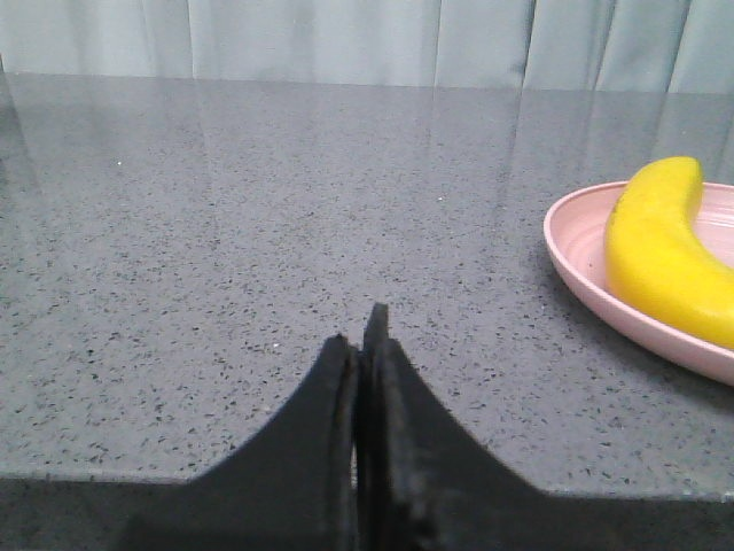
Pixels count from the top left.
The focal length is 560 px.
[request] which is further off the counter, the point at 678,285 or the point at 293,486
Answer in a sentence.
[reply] The point at 293,486 is higher.
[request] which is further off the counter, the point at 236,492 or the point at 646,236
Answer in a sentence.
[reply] The point at 236,492 is higher.
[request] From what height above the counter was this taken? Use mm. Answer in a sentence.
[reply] The camera is at 149mm.
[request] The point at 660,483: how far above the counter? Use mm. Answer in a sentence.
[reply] It's 0mm up.
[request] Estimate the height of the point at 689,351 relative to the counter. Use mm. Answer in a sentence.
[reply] It's 19mm up.
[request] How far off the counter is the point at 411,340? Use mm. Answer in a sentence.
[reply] Its height is 0mm.
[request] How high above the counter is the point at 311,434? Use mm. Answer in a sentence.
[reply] It's 91mm up.
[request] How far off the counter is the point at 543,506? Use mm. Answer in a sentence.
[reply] Its height is 96mm.
